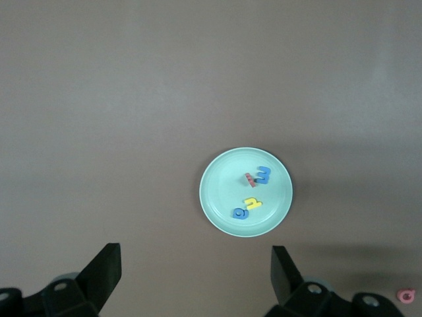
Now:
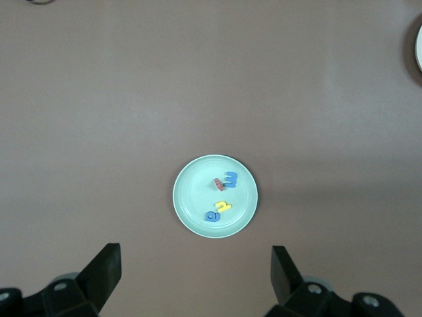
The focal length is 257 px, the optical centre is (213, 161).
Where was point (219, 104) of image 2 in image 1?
[256, 91]
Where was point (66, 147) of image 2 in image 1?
[85, 131]
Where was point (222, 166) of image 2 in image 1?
[255, 160]
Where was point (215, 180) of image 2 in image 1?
[247, 175]
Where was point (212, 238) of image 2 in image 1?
[239, 236]
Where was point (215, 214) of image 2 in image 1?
[243, 211]
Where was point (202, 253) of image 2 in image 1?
[226, 251]
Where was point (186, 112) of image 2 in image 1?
[219, 98]
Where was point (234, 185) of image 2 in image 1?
[266, 182]
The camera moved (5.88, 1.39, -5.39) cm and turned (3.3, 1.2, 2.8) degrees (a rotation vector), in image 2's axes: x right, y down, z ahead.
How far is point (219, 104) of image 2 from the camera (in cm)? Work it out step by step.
Match in image 1: (256, 91)
Lens distortion: small
Without the rotation = (256, 91) rotated by (-3.3, -1.2, -2.8) degrees = (247, 105)
Disparity in x = 247 - 219 = 28 px
Pixels from centre = 247 - 213 = 34 px
Depth = (focal length * move right - pixels from centre * move ahead) / disparity = (257 * 5.88 - 34 * (-5.39)) / 28 = (1511.16 - (-183.26)) / 28 = 1694.42 / 28 = 60.5 cm
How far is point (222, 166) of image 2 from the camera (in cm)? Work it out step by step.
Match in image 1: (255, 160)
Lens distortion: small
Without the rotation = (255, 160) rotated by (-3.3, -1.2, -2.8) degrees = (250, 173)
Disparity in x = 250 - 222 = 28 px
Pixels from centre = 250 - 213 = 37 px
Depth = (focal length * move right - pixels from centre * move ahead) / disparity = (257 * 5.88 - 37 * (-5.39)) / 28 = (1511.16 - (-199.43)) / 28 = 1710.59 / 28 = 61.1 cm
